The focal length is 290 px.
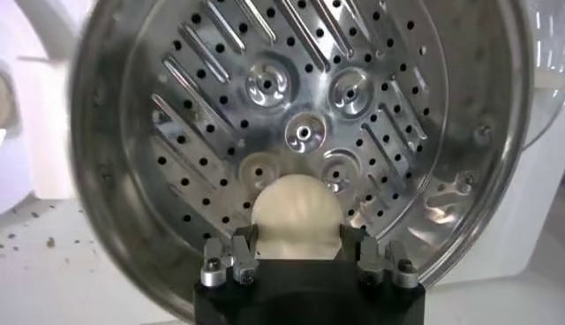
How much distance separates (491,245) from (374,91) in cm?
51.2

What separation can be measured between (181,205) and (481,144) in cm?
25.4

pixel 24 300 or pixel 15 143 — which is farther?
pixel 24 300

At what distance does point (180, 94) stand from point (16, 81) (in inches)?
3.50

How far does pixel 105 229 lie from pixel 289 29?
7.10 inches

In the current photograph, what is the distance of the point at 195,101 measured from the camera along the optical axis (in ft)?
0.708

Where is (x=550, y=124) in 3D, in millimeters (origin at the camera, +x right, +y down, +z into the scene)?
(460, -67, 499)

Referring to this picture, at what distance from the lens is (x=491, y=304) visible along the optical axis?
1.728 ft

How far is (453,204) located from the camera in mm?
255

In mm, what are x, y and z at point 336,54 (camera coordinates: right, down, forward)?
(41, -88, 231)

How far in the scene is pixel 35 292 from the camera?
38.8cm

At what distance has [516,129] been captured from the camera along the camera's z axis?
0.213 m

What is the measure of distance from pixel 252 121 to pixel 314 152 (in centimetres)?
6.1

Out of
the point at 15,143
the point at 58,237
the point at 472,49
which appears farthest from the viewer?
the point at 58,237

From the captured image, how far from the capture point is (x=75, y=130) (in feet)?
0.458

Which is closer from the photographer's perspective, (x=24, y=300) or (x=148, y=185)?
(x=148, y=185)

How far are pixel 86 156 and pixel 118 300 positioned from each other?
0.367 meters

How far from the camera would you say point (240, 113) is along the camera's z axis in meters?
0.226

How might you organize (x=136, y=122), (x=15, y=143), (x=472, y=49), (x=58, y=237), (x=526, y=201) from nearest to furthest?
(x=136, y=122), (x=472, y=49), (x=15, y=143), (x=58, y=237), (x=526, y=201)

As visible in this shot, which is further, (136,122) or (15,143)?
(15,143)

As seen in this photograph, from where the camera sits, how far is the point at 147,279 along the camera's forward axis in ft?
0.580

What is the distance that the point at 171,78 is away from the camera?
0.206 meters

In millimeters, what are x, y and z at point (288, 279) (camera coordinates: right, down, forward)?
(1, 59, 146)
